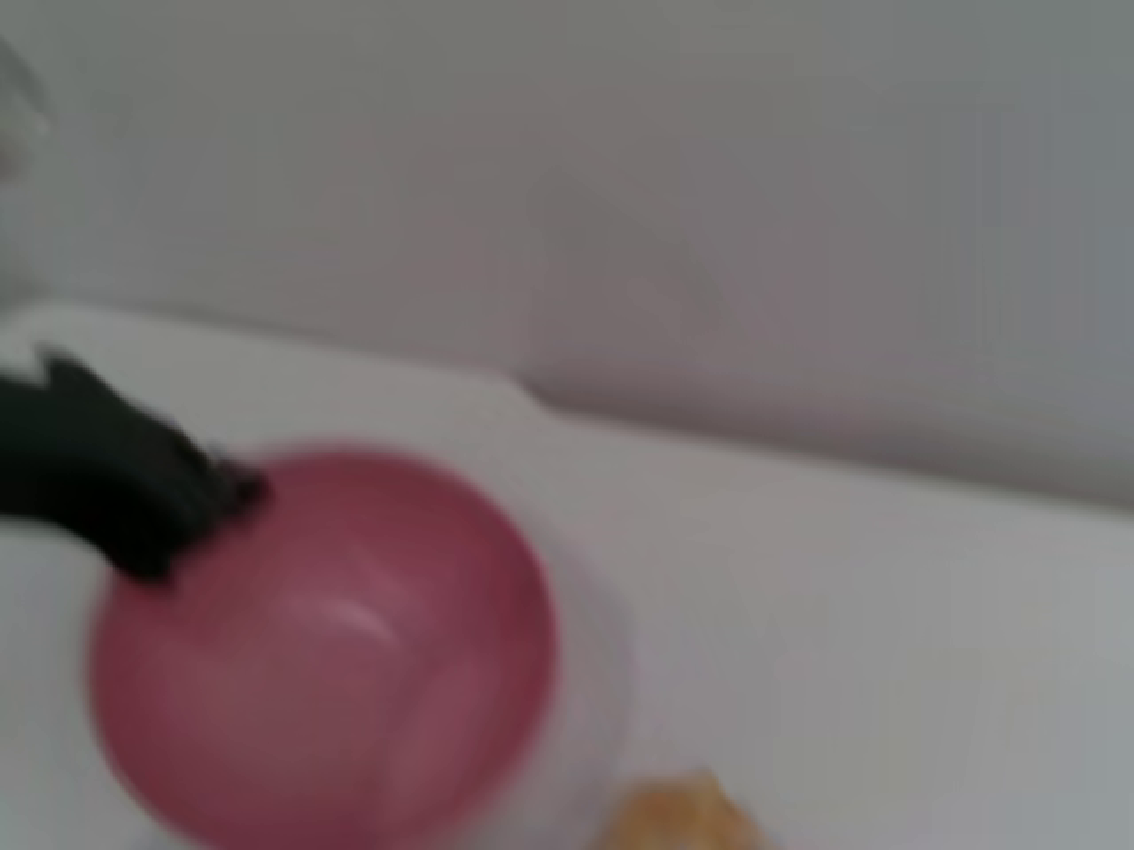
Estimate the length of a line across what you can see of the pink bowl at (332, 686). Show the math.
Actual size ≈ 17.6 cm
Edge pixels: (91, 649), (555, 649)
Size in the image = 555 - 91 = 464 px
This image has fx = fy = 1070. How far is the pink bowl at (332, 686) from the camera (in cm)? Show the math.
Depth = focal length * actual size / size in the image = 1070 * 17.6 / 464 = 40.6 cm
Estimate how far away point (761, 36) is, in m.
0.404
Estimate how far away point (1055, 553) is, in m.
0.469
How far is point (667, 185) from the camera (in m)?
0.467
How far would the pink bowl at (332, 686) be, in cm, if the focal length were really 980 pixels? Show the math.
Depth = focal length * actual size / size in the image = 980 * 17.6 / 464 = 37.2 cm
